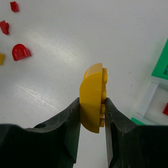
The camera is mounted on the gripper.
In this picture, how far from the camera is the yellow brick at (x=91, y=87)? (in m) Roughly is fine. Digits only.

0.12

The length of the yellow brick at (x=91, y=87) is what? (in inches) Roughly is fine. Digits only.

3

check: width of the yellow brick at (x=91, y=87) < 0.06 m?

yes

